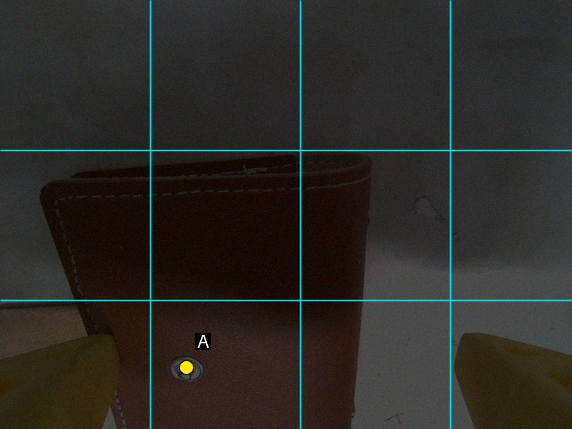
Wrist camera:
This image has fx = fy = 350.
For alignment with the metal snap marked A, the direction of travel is left.
